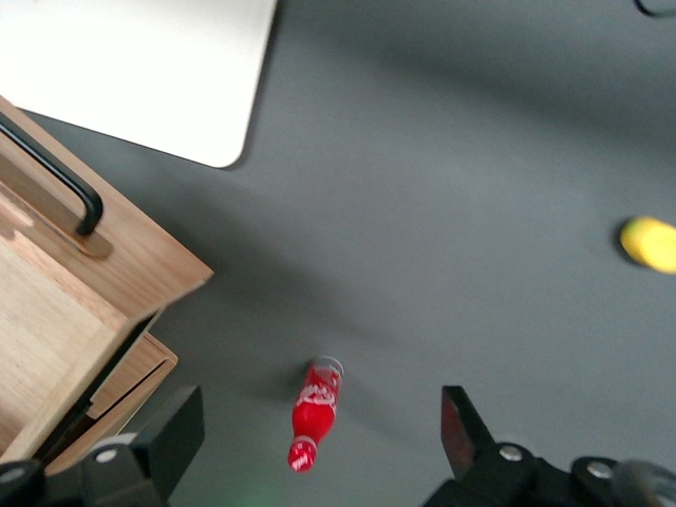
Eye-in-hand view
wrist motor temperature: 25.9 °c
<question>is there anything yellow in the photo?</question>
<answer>yes, on the right side</answer>
<question>Measure how far the handle at (53, 169) and the point at (127, 386) are from each other. [centimetres]</question>
<answer>33.6 centimeters.</answer>
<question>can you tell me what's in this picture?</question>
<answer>a small red bottle lies near a wooden drawer unit with a black handle, along with a flat pale panel, a rounded yellow object and black gripper parts at the bottom edge.</answer>
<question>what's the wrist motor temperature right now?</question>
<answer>25.9 °c</answer>
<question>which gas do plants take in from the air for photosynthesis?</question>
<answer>carbon dioxide</answer>
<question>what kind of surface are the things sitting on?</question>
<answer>they're on a plain, smooth grey surface.</answer>
<question>The spot at pixel (77, 386) further away than the point at (127, 386)?</question>
<answer>No.</answer>
